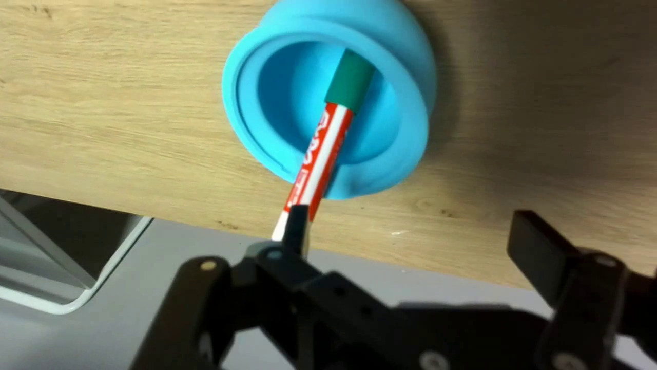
Prompt: Quick one: depth of the pen at pixel 324,146 in inches? Reply in plain English.
Response: That's 7.7 inches.

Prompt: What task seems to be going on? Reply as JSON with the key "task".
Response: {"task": "moving a marker into or out of a blue cup"}

Prompt: Give an estimate of the distance between the pen at pixel 324,146 and the surface at 131,16. Use inches. Reply in plain English.
Response: 7.0 inches or so.

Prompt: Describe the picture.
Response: A black gripper is near a red and white marker with a green end that rests in a light blue cup on a wooden surface.

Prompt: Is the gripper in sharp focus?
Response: No, slightly blurry

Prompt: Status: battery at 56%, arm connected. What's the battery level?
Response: 56%

